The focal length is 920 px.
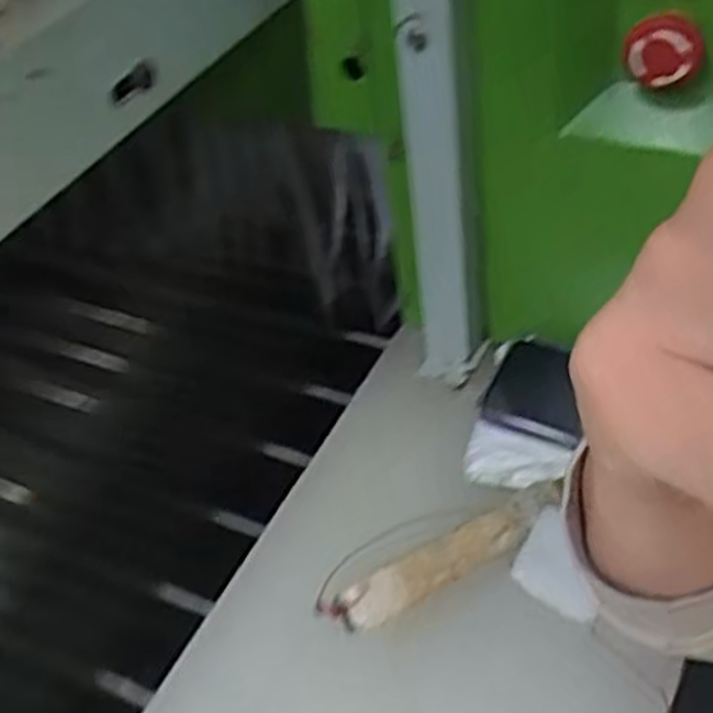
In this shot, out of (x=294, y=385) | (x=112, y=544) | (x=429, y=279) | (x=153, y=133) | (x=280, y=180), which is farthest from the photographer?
(x=112, y=544)

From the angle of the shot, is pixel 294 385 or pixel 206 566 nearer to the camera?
pixel 294 385

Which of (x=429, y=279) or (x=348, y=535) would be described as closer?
(x=348, y=535)

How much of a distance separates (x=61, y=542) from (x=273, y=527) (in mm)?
517

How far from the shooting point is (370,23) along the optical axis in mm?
526

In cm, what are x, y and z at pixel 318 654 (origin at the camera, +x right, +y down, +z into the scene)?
(-2.0, 15.5, 48.0)

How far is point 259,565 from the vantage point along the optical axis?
0.52 m

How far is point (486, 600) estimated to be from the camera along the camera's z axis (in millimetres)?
489

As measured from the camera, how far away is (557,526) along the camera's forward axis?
0.50 m

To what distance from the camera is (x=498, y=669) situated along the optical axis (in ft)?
1.57

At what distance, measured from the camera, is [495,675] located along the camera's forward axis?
47.7cm

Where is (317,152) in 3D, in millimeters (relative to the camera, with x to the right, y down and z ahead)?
(-29, -150, 679)

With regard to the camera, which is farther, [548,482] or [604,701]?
[548,482]

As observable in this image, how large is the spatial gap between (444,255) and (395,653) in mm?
240

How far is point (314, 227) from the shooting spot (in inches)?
29.99

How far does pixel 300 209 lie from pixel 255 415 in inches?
8.82

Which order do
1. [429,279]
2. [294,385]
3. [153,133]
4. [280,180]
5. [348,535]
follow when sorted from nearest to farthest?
[153,133] < [348,535] < [429,279] < [280,180] < [294,385]

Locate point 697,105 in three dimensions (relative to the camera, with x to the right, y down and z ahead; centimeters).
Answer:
(18.2, -13.4, 49.2)

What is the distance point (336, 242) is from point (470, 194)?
0.17 meters

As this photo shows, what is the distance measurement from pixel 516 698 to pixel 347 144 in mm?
363

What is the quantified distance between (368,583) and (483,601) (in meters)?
0.06

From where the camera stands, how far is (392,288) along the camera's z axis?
2.226ft

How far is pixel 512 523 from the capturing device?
52.0cm
